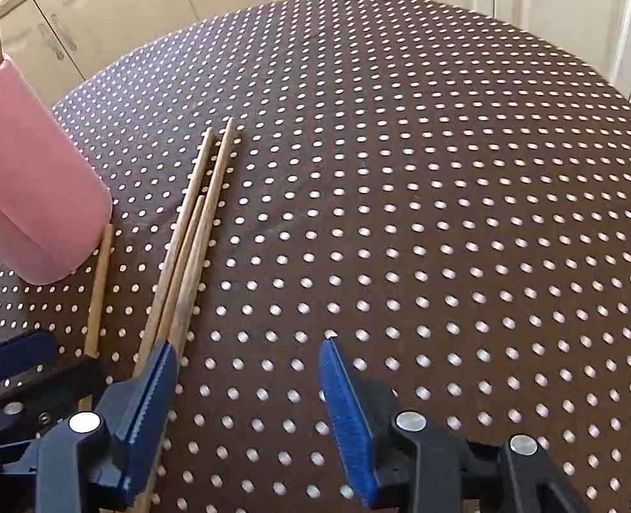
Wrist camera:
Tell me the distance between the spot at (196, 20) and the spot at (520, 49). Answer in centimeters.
121.4 cm
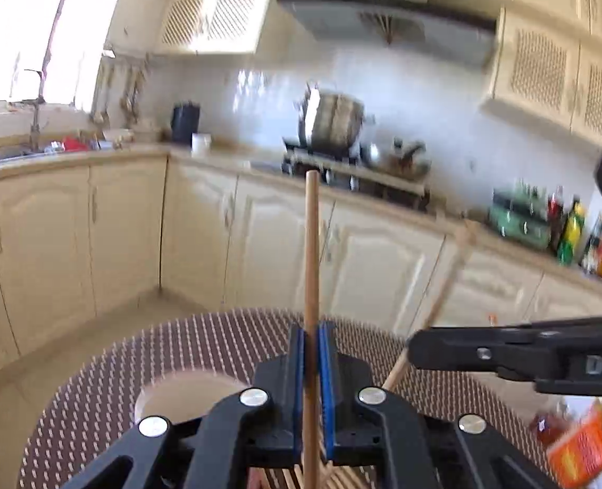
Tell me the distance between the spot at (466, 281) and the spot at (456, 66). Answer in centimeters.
115.2 cm
